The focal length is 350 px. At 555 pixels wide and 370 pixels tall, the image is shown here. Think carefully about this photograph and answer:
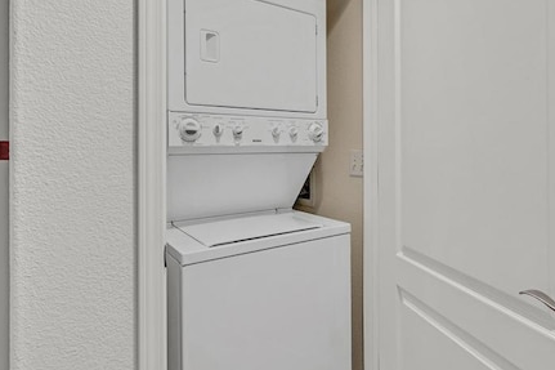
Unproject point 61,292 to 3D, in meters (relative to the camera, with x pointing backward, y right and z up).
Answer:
(-0.78, -0.45, -0.22)

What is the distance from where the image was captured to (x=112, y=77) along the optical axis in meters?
0.79

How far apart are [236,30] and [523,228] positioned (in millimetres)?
1102

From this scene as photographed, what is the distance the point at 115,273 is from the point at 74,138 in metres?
0.32

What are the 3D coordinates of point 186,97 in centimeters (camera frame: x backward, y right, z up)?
(-120, -31, 31)

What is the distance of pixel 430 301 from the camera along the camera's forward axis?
105cm

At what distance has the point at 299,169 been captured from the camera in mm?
1609

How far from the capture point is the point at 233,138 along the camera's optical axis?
4.27 ft

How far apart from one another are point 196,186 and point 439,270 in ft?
3.01

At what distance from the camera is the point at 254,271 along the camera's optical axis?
1.20 metres

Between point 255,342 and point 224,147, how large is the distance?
26.6 inches

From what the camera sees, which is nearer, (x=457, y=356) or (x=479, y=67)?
(x=479, y=67)

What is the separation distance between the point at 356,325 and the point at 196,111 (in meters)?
1.24

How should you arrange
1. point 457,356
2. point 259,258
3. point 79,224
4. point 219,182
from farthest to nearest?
point 219,182 → point 259,258 → point 457,356 → point 79,224

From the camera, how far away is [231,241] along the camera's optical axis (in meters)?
1.18

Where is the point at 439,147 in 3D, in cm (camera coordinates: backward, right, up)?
(-96, 46, 11)

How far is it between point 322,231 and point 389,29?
2.55 ft

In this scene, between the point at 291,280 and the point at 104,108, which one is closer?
the point at 104,108

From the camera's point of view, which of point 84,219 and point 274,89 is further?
point 274,89

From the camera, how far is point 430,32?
961 mm

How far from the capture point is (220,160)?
54.7 inches

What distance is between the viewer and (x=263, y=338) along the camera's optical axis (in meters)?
1.24

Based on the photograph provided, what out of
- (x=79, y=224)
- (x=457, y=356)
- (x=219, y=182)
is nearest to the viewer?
(x=79, y=224)
